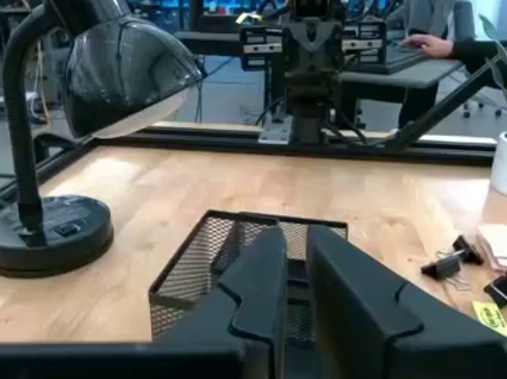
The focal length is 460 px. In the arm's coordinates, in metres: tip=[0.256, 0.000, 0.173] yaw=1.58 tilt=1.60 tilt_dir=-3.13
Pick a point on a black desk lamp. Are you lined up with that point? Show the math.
Black desk lamp: at (130, 74)
Going straight down, the gripper lands: below the image
Error right in the image ≈ -0.101 m
Error up in the image ≈ 0.250 m
Image right, in the arm's axes = (cos(yaw), sin(yaw)) = (cos(1.58), sin(1.58)) = (-0.009, 1.000)
Image up, in the arm's axes = (-sin(yaw), cos(yaw)) = (-1.000, -0.009)
Move = error right × image right + error up × image up = -0.101 × (-0.009, 1.000) + 0.250 × (-1.000, -0.009) = (-0.249, -0.103) m
New position = tip + move = (0.256, 0.000) + (-0.249, -0.103) = (0.007, -0.103) m
Distance to move = √((-0.249)² + (-0.103)²) = 0.269 m
Lined up (within 0.02 m)? 0.269 ≥ 0.02, so no
